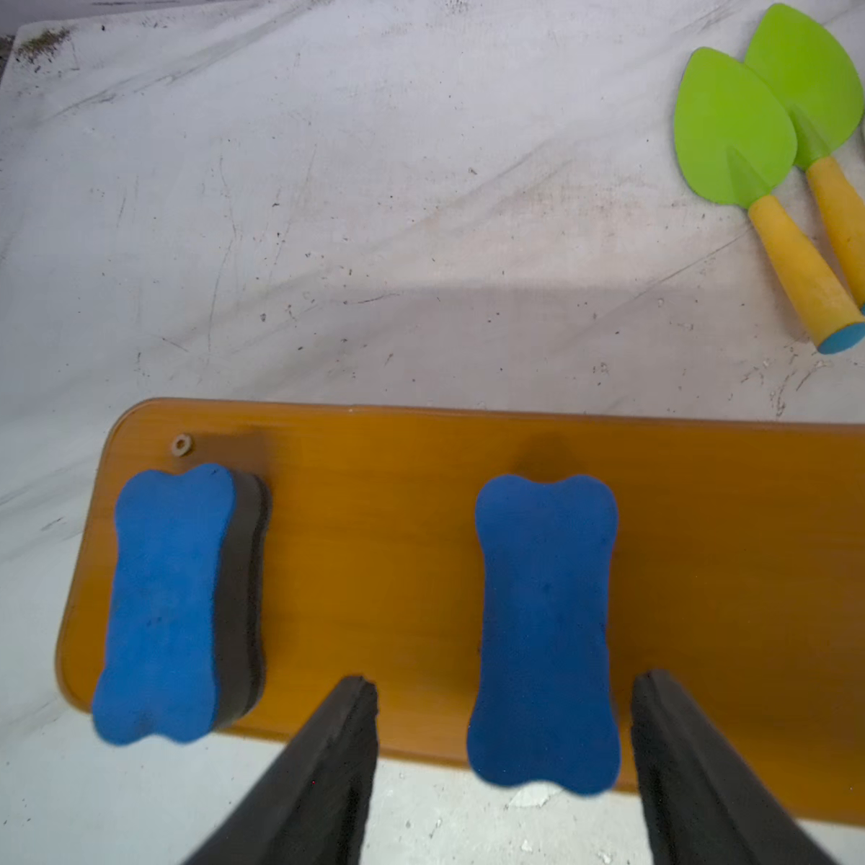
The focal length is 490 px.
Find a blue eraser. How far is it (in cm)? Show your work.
Pixel: (543, 731)
Endpoints: (483, 635), (605, 635)
Size in pixels = 605 − 483 = 122 px
Physical size ≈ 3.0 cm
Depth = focal length × physical size / size in pixels = 490 × 3.0 / 122 = 12.0 cm
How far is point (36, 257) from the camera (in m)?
0.387
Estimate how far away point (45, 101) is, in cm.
42.7
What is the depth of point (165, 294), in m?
0.363
